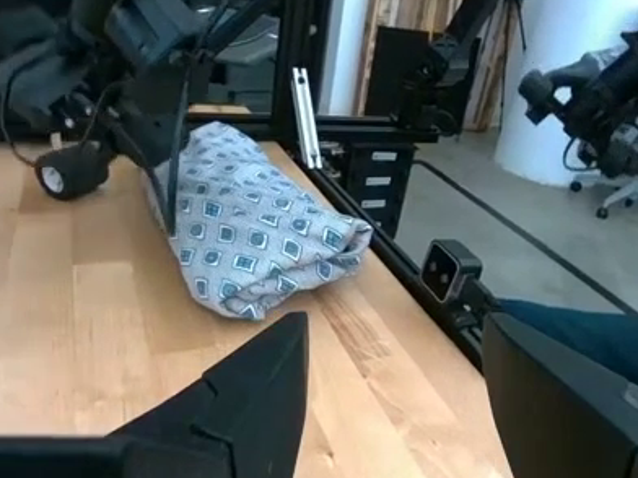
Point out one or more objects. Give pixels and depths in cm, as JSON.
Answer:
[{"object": "dark cylinder", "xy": [64, 174], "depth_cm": 55.4}]

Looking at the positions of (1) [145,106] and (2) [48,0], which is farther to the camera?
(2) [48,0]

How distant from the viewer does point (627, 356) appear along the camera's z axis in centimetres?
58.6

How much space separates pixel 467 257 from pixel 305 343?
39.1cm

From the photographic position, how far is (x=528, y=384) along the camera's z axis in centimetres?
8.3

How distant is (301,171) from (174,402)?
0.737 meters

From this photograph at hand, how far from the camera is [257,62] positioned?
42.43 inches

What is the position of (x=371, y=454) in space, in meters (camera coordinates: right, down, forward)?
(0.034, 0.138, 0.334)

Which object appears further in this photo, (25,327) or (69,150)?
(69,150)

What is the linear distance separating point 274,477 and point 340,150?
0.889 m

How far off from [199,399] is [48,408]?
1.016 ft

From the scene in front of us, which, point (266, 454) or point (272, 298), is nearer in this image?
point (266, 454)

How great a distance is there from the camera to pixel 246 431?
6.2 centimetres

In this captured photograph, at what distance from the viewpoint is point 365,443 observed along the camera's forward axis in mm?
341

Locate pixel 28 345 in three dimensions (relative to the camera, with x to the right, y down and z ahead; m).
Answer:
(-0.200, 0.074, 0.370)

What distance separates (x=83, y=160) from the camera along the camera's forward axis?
566 mm

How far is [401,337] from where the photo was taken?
45.1 centimetres

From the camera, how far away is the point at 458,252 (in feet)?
1.524
